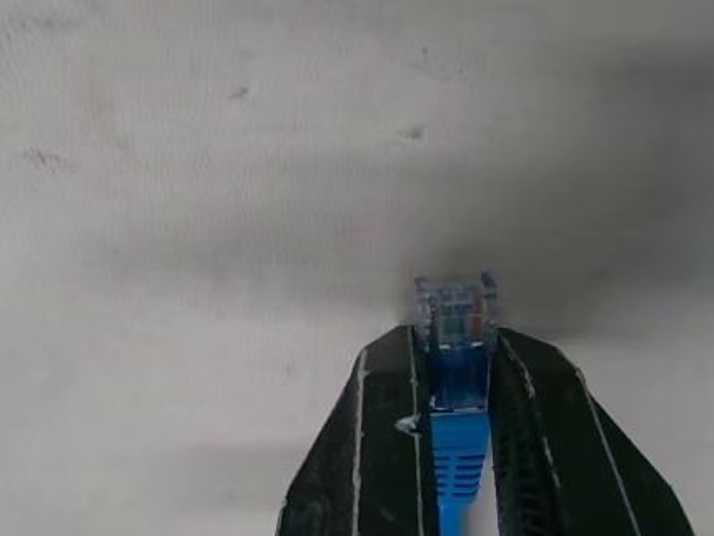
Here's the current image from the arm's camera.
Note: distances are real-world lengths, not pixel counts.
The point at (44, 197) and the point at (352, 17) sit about 5.0 centimeters from each other.
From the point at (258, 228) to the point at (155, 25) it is 3.0 centimeters.
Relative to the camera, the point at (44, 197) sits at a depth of 9.4 centimeters.
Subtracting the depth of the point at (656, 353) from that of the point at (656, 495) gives -4.3 centimeters.
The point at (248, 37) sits 8.4 centimeters from the camera.
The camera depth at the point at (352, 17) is 8.3 centimeters.
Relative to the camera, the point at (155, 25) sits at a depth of 8.4 centimeters.
